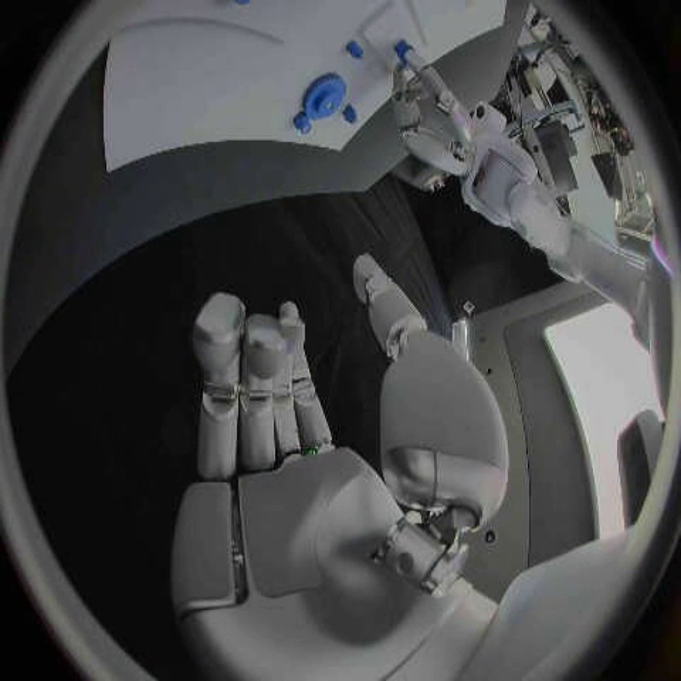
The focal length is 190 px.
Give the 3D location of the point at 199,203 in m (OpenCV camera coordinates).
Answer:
(-0.202, -0.163, 0.215)

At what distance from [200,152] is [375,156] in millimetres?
505

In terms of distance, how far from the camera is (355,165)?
18.16 inches

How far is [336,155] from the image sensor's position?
1.175 feet

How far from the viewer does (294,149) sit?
0.258 metres

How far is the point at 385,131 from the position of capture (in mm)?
350

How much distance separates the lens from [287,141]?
227 millimetres

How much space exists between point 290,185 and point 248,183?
0.126 meters

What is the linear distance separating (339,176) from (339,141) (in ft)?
0.604

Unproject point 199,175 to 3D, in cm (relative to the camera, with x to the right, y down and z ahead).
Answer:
(-17.2, -16.8, 17.2)

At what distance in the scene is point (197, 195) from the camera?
0.653 feet

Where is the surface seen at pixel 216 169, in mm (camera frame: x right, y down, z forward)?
(-157, -182, 187)

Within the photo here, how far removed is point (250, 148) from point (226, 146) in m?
0.040

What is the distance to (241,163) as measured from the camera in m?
0.212

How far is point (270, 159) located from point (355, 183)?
1.507ft

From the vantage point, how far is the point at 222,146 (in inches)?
6.34

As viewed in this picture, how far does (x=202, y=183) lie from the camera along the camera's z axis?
0.616ft
